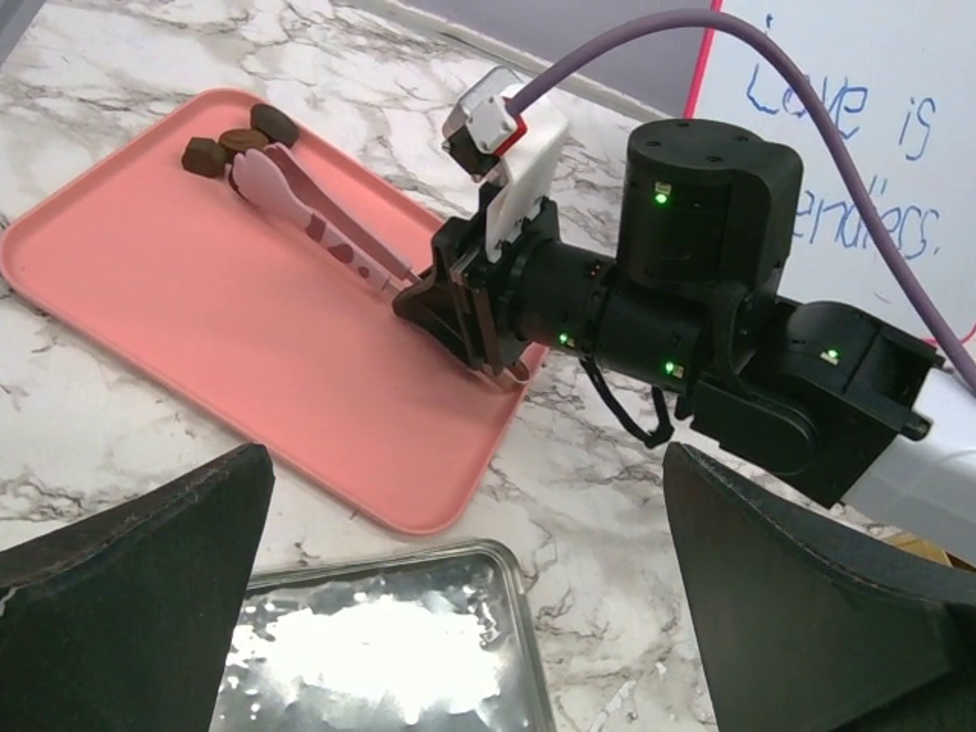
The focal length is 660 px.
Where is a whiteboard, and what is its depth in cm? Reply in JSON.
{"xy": [950, 77], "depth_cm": 53.8}
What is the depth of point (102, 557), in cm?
8.5
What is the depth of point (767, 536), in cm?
9.4
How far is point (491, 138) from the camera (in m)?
0.277
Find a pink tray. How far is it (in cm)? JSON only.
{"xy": [206, 290], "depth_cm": 40.9}
